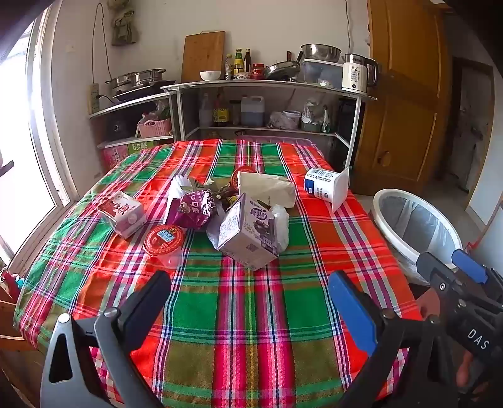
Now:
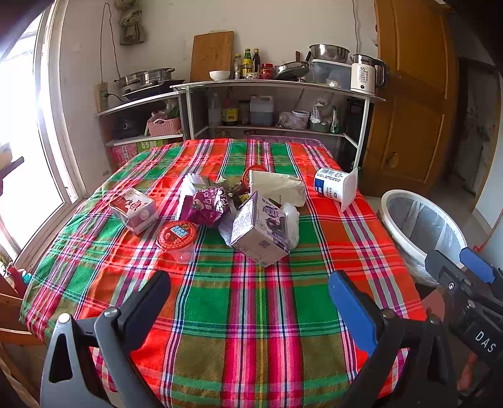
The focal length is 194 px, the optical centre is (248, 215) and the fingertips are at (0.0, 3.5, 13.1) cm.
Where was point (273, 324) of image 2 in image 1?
[263, 330]
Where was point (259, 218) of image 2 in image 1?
[246, 221]
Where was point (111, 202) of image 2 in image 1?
[100, 206]
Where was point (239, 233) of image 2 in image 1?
[226, 237]
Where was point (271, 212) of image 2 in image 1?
[259, 214]
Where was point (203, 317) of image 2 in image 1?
[192, 323]
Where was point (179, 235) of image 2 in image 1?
[166, 239]
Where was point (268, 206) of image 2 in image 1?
[257, 208]
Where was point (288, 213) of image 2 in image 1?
[277, 215]
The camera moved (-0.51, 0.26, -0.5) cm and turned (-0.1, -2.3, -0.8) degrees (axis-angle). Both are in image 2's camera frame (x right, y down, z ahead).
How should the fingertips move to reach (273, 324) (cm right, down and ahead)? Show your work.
In image 1: (263, 330)
Lens distortion: too large to triangulate
Depth: about 15.6 cm
Right of the camera: about 2.3 cm
Down from the camera: about 9.9 cm
Offset = (right, down, depth) - fingertips = (2.3, 9.9, 15.6) - (0.0, 3.5, 13.1) = (2.3, 6.4, 2.5) cm
Between the fingers? no
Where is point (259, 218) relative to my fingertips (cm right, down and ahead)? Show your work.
In image 1: (246, 221)
Lens distortion: small
Corrected for the turn = (246, 221) rotated by (0.1, 2.3, 0.8) degrees = (254, 221)
Shift in x = 254 - 259 = -5 px, too small to triangulate
Depth: about 19.5 cm
Right of the camera = (x - centre x) * depth / focal length = (259 - 248) * 19.5 / 194 = 1.1 cm
Down from the camera = (y - centre y) * depth / focal length = (218 - 215) * 19.5 / 194 = 0.3 cm
Offset = (right, down, depth) - fingertips = (1.1, 0.3, 19.5) - (0.0, 3.5, 13.1) = (1.1, -3.2, 6.4) cm
Between the fingers? no
